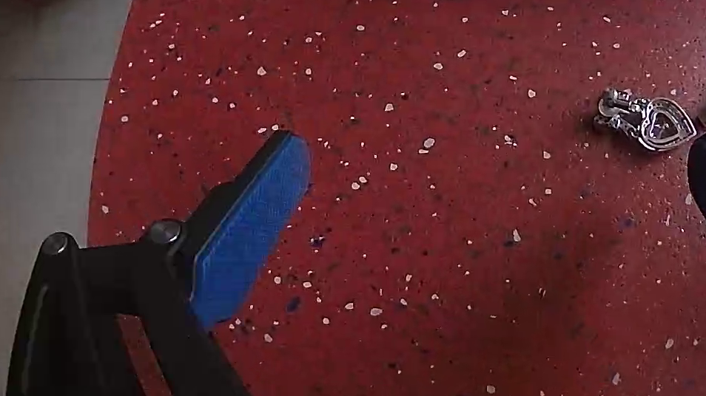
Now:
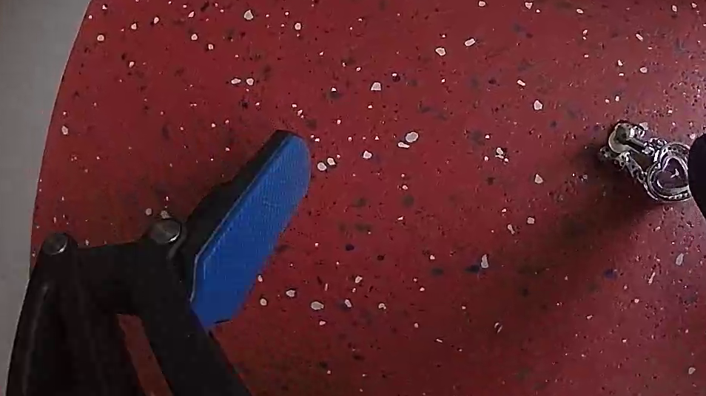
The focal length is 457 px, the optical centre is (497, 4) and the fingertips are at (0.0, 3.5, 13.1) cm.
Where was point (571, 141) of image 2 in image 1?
[568, 117]
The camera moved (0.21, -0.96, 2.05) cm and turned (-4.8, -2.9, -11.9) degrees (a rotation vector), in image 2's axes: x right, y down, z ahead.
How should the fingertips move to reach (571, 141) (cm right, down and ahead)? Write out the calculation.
In image 1: (568, 117)
Lens distortion: small
Without the rotation = (568, 117) rotated by (4.8, 2.9, 11.9) degrees = (569, 92)
Parallax in y = 92 - 141 = -49 px
Pixels from centre = 92 - 4 = 88 px
Depth = (focal length * move down - pixels from centre * move ahead) / parallax = (457 * (-0.96) - 88 * 2.05) / (-49) = (-438.72 - 180.4) / (-49) = -619.12 / (-49) = 12.6 cm
Right of the camera ≈ 2.1 cm
Down from the camera ≈ 4.0 cm
From the fingertips = (right, down, depth) - fingertips = (2.1, 4.0, 12.6) - (0.0, 3.5, 13.1) = (2.1, 0.5, -0.5) cm
If I closed now, would that point be between the fingertips? maybe
